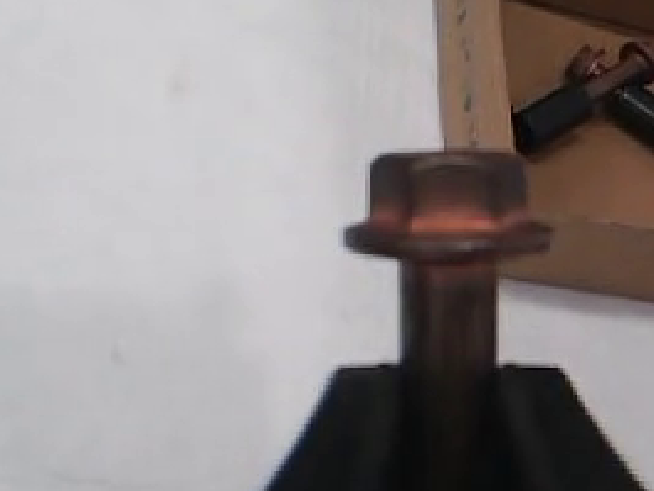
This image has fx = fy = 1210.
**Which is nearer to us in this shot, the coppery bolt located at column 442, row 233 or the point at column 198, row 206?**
The coppery bolt located at column 442, row 233.

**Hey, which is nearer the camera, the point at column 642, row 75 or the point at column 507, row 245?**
The point at column 507, row 245.

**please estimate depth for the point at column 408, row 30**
19.4 in.

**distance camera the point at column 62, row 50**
17.0 in.

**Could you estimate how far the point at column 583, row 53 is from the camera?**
19.6 in.

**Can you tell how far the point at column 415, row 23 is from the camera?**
19.6 in.

